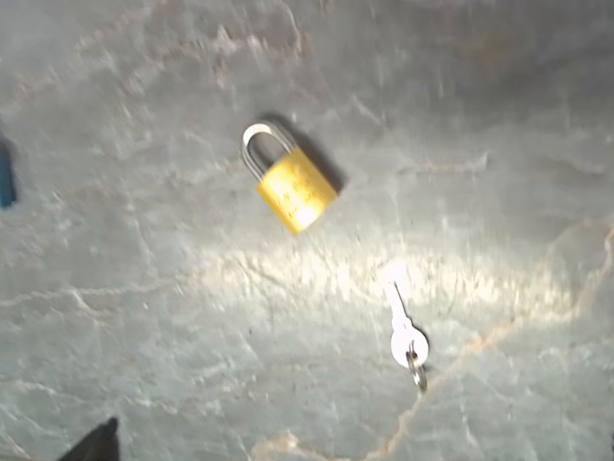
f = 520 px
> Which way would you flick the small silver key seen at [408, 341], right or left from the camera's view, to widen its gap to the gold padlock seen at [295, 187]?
right
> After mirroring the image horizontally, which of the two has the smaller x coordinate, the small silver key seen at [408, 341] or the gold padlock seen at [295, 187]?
the small silver key
